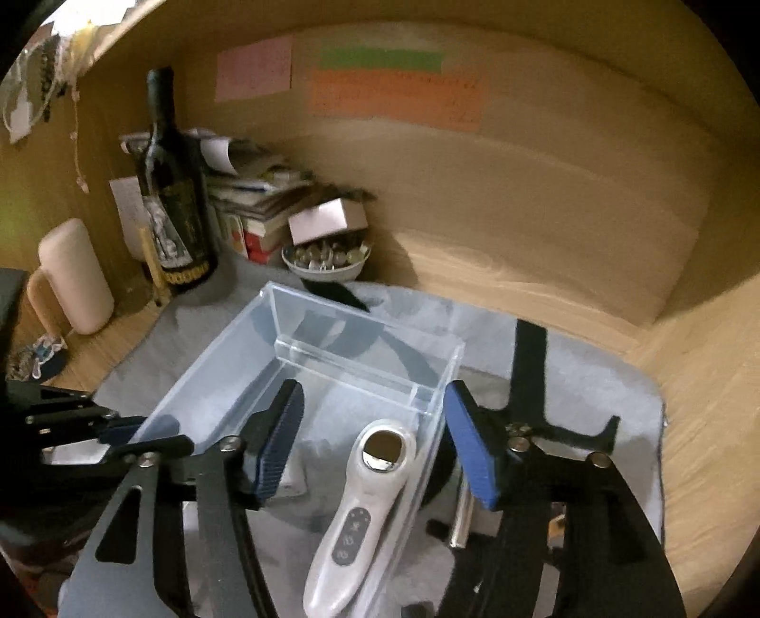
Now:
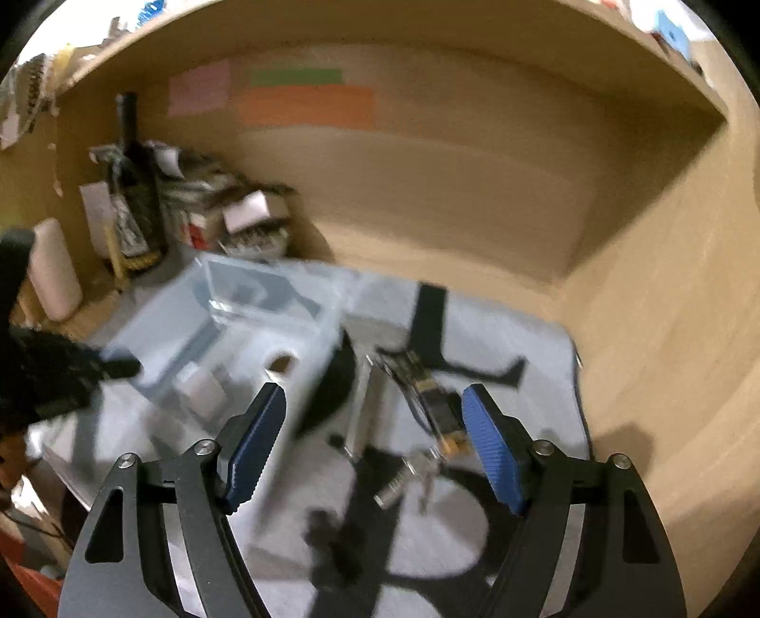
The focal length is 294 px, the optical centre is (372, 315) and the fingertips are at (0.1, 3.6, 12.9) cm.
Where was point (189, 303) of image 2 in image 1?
[250, 341]
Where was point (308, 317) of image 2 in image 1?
[400, 368]
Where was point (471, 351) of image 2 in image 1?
[571, 409]
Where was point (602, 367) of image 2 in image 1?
[688, 434]
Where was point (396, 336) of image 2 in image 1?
[498, 391]
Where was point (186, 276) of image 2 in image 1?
[244, 309]
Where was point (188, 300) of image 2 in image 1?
[248, 337]
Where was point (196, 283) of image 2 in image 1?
[258, 318]
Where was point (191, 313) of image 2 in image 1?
[252, 353]
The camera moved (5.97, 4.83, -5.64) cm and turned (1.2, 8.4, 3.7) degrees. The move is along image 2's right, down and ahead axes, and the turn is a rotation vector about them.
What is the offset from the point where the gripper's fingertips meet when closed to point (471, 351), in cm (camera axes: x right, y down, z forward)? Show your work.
In image 1: (571, 409)
Lens distortion: too large to triangulate
Depth ~ 32.0 cm
Right of the camera ~ 11.3 cm
Down from the camera ~ 4.1 cm
Offset = (right, down, depth) - fingertips = (11.3, 4.1, 32.0) - (0.1, 3.6, 12.9) = (11.2, 0.5, 19.1) cm
Between the fingers? no
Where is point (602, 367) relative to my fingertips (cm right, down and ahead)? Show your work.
In image 1: (688, 434)
Lens distortion: too large to triangulate
Depth ~ 23.9 cm
Right of the camera ~ 24.5 cm
Down from the camera ~ 5.5 cm
Offset = (right, down, depth) - fingertips = (24.5, 5.5, 23.9) - (0.1, 3.6, 12.9) = (24.4, 1.9, 11.0) cm
Between the fingers? no
